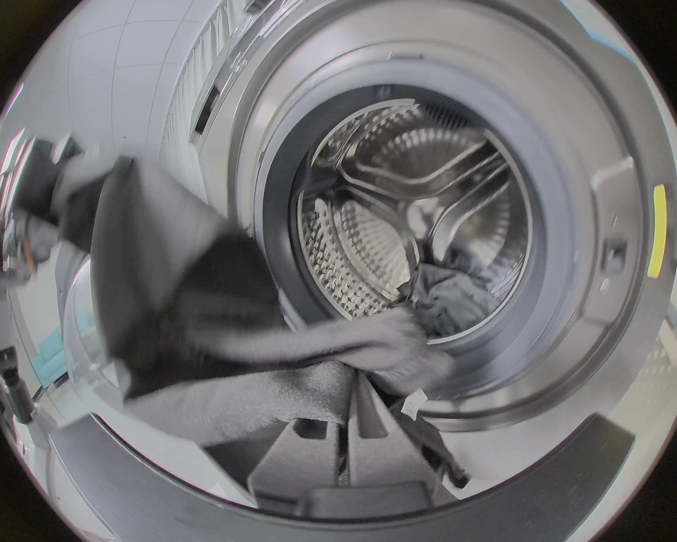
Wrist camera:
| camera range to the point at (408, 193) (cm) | 36.7 |
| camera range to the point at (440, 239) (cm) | 36.3 |
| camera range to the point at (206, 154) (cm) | 24.4 |
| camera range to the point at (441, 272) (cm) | 33.4 |
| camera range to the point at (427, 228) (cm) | 37.3 |
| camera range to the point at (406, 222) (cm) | 39.7 |
